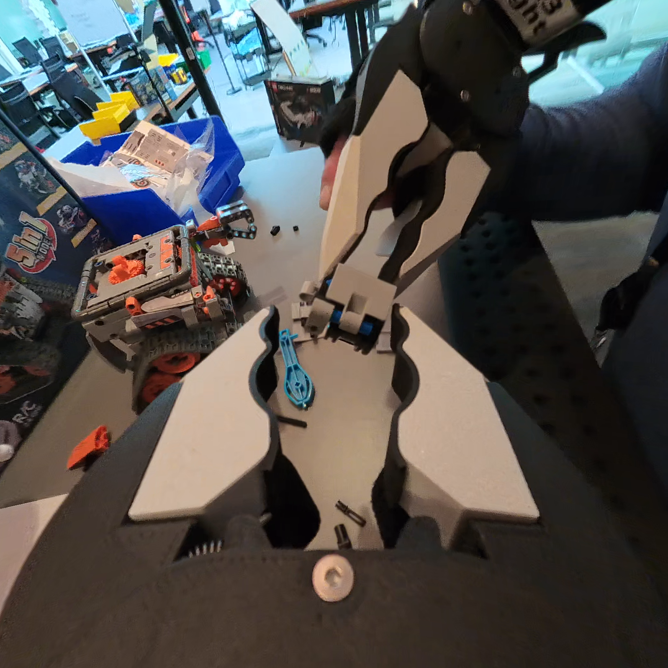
Tell me by how much the spot at 4,559 is farther from the camera than the spot at 390,242. (in cm) -> 6.1cm
Quick one: the spot at 282,520 or the spot at 565,76, which is farther out from the camera? -> the spot at 565,76
Find the depth of the spot at 489,360. (in cm) -> 26.2cm
Based on this photo, what's the distance between the spot at 221,98 and the spot at 565,76? (in cm) -> 363.4cm
